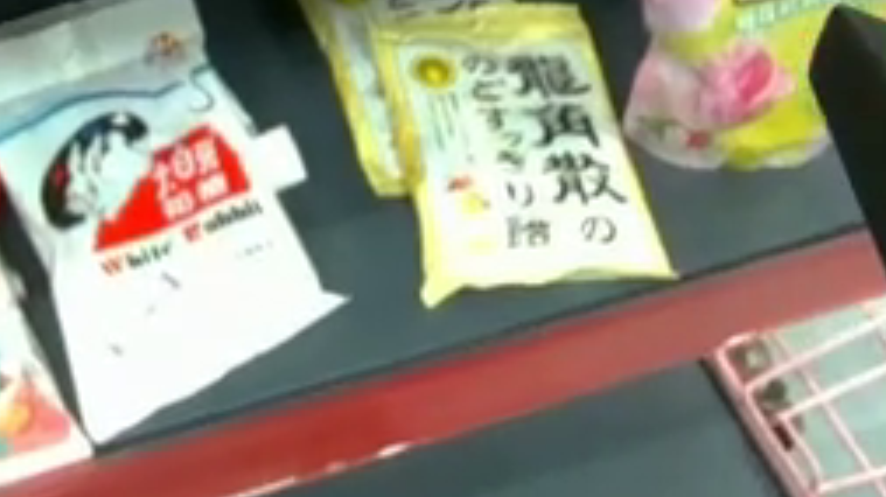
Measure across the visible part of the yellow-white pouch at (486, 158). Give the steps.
True size ≈ 12.3 cm
Endpoints: (408, 174), (618, 133)
Apparent size = √((618 − 408)² + (174 − 133)²) = 214 px
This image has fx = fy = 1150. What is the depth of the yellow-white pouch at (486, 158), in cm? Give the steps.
Depth = focal length × true size / apparent size = 1150 × 12.3 / 214 = 66.1 cm
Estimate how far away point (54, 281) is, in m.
0.56
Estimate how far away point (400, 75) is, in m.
0.65
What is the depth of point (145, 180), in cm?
58.4
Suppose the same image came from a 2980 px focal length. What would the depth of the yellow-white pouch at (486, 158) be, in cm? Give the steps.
Depth = focal length × true size / apparent size = 2980 × 12.3 / 214 = 171.3 cm
